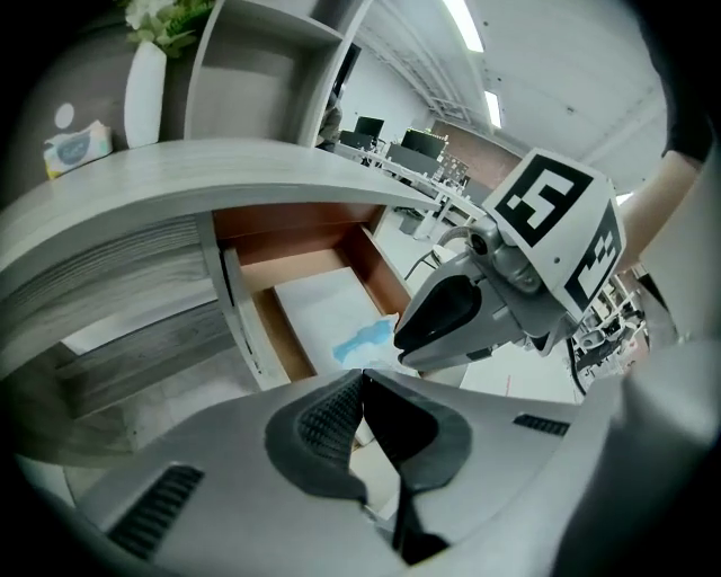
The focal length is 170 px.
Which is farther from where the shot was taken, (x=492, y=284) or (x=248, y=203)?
(x=492, y=284)

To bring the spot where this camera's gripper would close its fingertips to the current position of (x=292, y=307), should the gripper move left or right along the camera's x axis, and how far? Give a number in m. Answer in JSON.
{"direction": "left", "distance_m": 0.082}

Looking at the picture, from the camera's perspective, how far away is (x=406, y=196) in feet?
0.523

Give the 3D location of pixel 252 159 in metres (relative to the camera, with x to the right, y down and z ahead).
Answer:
(-0.083, -0.100, 0.099)

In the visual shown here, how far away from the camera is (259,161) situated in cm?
9.7

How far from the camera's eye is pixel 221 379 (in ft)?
1.923

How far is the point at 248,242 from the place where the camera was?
15.6 cm

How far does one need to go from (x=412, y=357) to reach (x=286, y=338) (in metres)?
0.124

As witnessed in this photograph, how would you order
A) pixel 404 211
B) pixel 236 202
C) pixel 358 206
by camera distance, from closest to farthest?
1. pixel 236 202
2. pixel 358 206
3. pixel 404 211

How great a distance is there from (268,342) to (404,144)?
2742 mm

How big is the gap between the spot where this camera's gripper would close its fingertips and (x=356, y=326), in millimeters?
95

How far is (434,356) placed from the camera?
0.120 metres

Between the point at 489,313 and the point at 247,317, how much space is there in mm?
170

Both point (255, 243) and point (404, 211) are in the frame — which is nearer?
point (255, 243)

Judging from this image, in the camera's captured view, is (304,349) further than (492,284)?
Yes

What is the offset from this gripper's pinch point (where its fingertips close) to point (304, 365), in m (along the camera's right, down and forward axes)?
(-0.064, 0.023, 0.048)

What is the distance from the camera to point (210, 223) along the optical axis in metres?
0.089

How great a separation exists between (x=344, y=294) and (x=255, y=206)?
0.143 metres

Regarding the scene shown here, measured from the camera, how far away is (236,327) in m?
0.172

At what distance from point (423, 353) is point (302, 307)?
5.12 inches

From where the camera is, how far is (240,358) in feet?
2.216

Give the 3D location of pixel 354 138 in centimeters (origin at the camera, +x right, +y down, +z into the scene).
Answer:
(-10.6, -245.3, 221.5)

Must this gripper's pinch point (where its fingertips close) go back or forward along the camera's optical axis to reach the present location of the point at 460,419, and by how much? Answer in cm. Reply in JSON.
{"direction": "back", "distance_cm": 6.5}

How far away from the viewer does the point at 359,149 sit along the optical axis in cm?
225.3

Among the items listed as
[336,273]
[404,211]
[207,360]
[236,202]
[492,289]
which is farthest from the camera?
[404,211]

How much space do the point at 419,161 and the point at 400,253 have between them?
1230mm

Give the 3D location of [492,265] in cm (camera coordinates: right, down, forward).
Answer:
(9.8, -1.8, 10.7)
